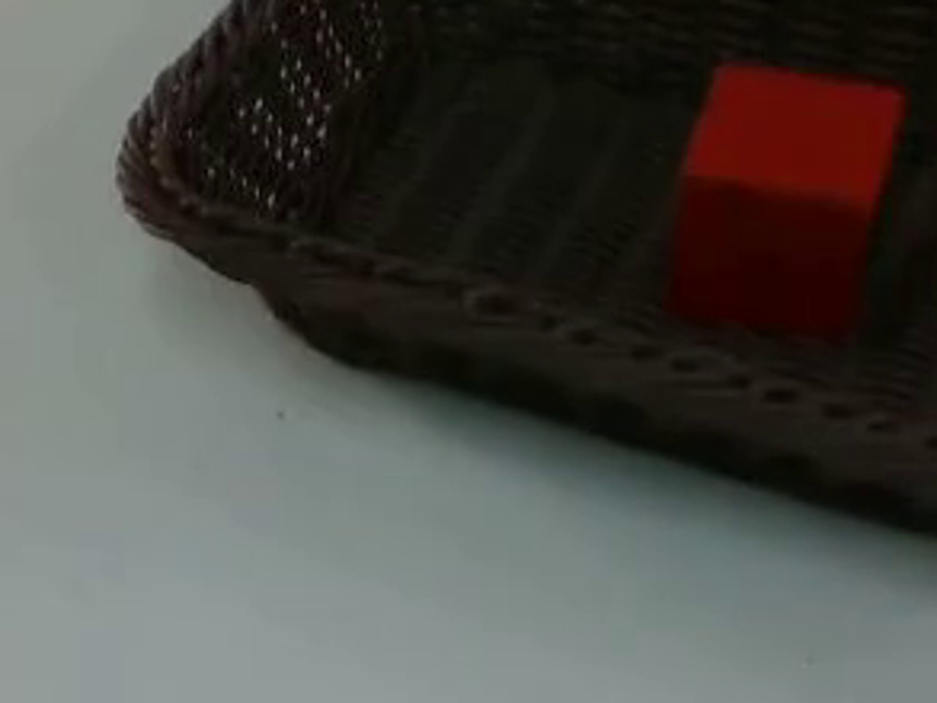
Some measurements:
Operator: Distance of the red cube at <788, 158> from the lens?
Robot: In camera coordinates, the red cube at <788, 158> has a depth of 19.5 in.
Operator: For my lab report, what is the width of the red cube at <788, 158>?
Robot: To grasp the red cube at <788, 158>, the gripper must open about 1.9 in.
